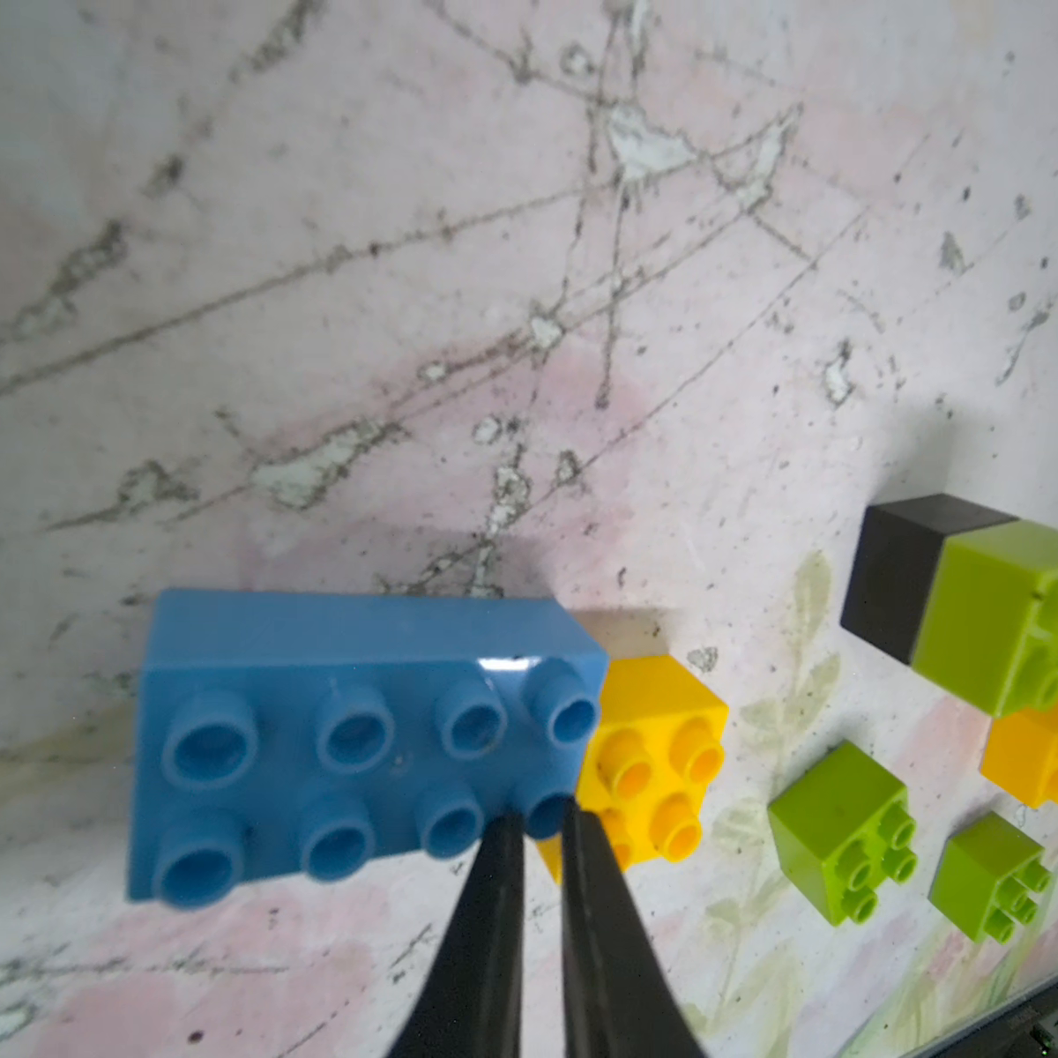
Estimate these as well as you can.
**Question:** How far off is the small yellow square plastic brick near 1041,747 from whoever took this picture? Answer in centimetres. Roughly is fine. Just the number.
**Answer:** 20

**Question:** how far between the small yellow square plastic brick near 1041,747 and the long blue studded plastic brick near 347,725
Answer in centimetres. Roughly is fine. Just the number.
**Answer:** 23

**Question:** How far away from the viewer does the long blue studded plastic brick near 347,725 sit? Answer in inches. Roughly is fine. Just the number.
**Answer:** 3

